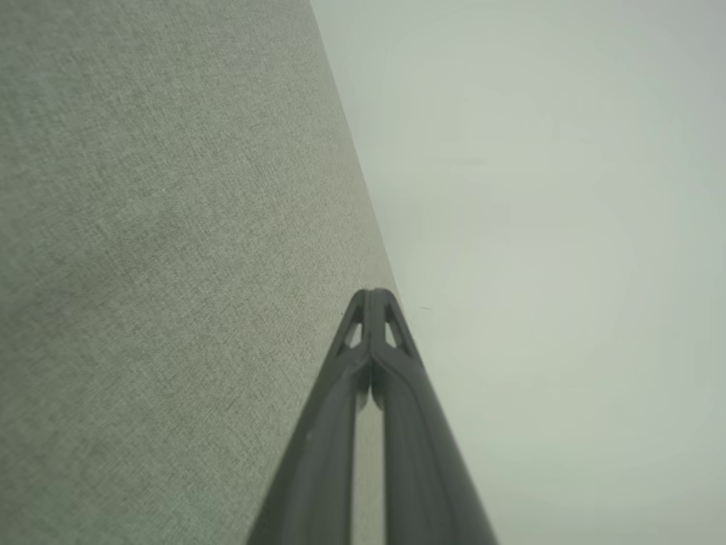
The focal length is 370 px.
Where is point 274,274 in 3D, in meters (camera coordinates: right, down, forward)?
(-0.049, 0.001, 0.203)

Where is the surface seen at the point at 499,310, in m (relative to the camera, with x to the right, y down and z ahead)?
(0.255, 0.072, 0.690)

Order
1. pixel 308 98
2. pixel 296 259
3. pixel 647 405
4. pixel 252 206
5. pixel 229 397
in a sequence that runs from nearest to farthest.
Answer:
pixel 229 397 < pixel 252 206 < pixel 296 259 < pixel 308 98 < pixel 647 405

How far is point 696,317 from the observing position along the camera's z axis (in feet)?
2.029

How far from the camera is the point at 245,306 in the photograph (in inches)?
7.09

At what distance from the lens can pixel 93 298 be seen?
0.117m

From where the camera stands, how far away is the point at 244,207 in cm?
18.7

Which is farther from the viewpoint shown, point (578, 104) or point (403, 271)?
point (403, 271)

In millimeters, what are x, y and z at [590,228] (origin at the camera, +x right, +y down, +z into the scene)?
(359, -70, 573)

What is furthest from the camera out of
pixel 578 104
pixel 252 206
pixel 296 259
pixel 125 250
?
pixel 578 104

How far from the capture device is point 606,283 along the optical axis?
0.618 metres

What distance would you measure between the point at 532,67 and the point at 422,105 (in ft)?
0.502

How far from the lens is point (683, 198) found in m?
0.522

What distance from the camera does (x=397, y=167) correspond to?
587 mm

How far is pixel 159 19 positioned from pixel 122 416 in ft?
0.520

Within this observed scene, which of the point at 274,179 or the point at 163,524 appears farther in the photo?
the point at 274,179

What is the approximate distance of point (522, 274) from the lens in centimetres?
64.1

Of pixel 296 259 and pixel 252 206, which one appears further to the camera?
pixel 296 259

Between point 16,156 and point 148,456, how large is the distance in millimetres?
107

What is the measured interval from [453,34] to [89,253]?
519mm

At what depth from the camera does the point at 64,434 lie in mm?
109

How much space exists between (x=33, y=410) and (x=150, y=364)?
3.7 centimetres

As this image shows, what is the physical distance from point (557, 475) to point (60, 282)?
3.632ft
